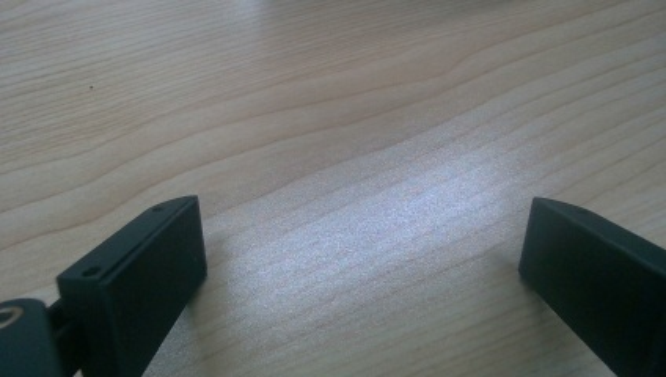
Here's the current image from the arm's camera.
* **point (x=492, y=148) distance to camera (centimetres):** 11.7
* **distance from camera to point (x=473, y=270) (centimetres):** 9.8
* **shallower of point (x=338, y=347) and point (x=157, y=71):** point (x=338, y=347)
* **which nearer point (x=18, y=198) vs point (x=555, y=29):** point (x=18, y=198)
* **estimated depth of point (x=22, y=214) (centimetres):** 10.6
